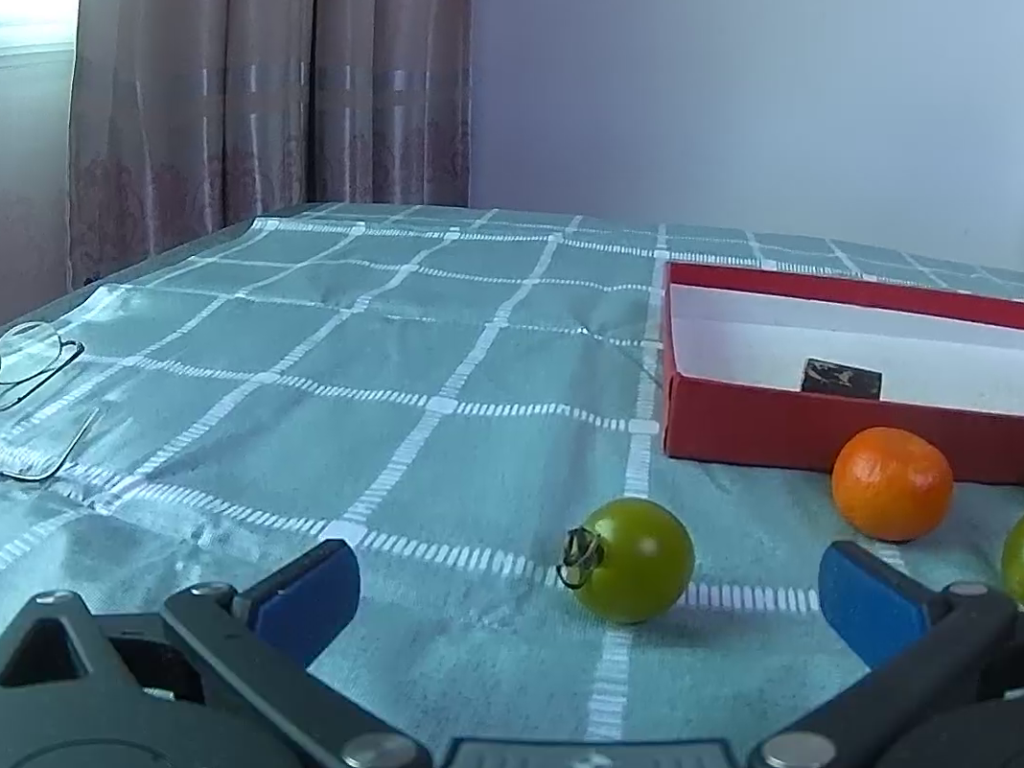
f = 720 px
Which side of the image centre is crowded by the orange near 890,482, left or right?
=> Right.
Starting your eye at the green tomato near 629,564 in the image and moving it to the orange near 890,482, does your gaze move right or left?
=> Right.
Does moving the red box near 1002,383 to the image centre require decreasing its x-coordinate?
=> Yes.
